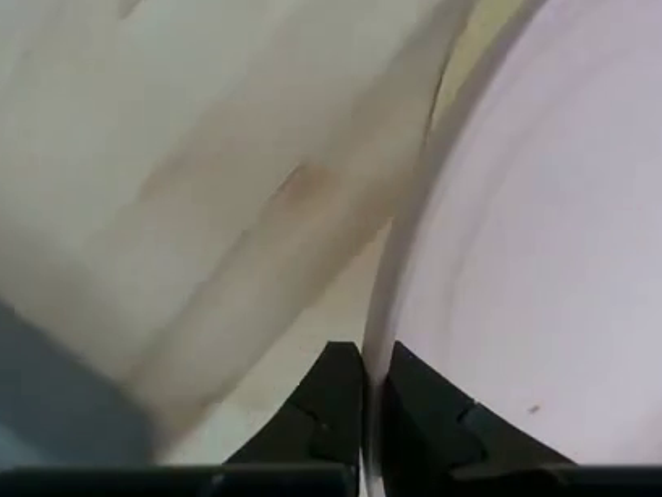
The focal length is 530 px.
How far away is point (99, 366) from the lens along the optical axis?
0.236m

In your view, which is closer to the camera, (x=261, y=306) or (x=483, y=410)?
(x=483, y=410)

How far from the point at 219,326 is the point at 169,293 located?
2.8cm

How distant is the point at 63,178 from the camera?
0.217m

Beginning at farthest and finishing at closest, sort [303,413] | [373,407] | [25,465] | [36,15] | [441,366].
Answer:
[25,465] > [36,15] > [441,366] > [373,407] > [303,413]

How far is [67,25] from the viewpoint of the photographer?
0.679 ft

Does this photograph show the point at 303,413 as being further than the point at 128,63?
No

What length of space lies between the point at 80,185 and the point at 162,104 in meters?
0.049

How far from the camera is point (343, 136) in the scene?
0.247m

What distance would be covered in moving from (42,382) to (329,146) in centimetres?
16.8

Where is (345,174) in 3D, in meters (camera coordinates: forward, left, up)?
(0.251, -0.007, 0.035)

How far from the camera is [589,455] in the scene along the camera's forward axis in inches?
5.72

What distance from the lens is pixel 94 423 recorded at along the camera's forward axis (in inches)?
9.38

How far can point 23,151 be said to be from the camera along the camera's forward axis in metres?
0.211

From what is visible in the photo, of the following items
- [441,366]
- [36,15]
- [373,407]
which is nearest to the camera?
[373,407]

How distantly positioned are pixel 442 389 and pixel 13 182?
0.670 ft

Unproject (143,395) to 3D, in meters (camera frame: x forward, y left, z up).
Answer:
(0.244, 0.089, -0.070)

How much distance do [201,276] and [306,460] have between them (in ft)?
0.632

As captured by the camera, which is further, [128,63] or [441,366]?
[128,63]

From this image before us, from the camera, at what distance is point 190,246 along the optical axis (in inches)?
9.34

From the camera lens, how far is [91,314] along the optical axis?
0.231 metres

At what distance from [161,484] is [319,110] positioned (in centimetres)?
22.2

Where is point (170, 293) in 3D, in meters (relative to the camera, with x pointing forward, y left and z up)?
(0.239, 0.074, -0.021)
